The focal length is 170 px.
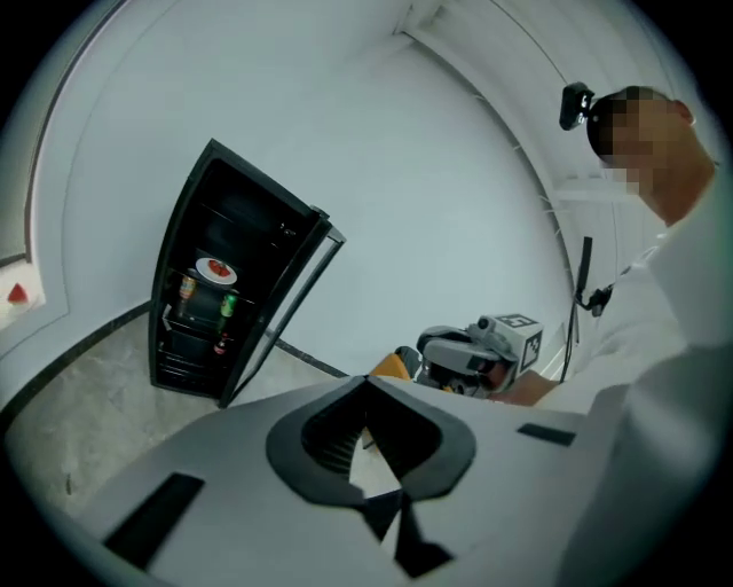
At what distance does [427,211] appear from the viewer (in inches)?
41.78

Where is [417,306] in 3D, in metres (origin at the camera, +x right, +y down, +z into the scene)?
(0.381, 0.099, 1.267)

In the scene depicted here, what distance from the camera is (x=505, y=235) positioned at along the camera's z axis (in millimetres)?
1168

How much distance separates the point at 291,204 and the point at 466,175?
1.243 metres

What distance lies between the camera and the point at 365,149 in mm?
893

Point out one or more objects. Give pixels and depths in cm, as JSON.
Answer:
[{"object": "plate", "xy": [217, 272], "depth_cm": 48.0}]

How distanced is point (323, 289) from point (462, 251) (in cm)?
104.2

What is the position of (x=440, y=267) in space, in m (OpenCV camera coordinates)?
(0.533, -0.187, 1.191)

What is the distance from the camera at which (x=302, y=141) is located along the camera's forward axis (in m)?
0.823

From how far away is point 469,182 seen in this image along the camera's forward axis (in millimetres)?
1020

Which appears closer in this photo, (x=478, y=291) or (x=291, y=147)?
(x=291, y=147)

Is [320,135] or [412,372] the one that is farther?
[412,372]

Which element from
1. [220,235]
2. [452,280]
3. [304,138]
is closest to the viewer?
[220,235]

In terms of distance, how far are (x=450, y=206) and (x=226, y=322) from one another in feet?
4.843

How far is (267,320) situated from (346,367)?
1.034 m

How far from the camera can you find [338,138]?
0.848m

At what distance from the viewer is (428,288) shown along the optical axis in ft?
4.031

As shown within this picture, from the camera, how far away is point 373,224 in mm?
1056
